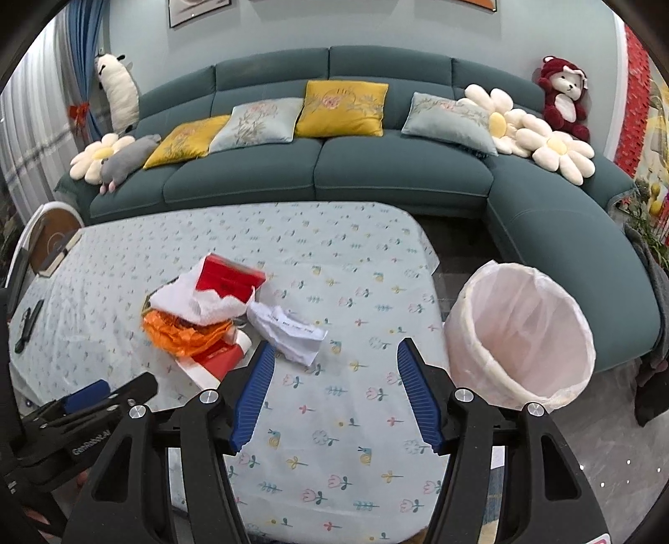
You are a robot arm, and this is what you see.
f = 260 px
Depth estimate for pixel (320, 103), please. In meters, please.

~1.012 metres

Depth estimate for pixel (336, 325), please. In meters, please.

~0.335 metres

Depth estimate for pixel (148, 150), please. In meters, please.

~1.041 metres

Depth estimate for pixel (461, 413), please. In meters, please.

~0.069 metres

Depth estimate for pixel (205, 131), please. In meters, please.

~1.052 metres

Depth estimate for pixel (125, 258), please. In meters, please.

~0.463 metres

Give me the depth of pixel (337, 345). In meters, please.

~0.315 metres

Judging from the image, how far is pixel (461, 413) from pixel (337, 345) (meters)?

~0.252 metres

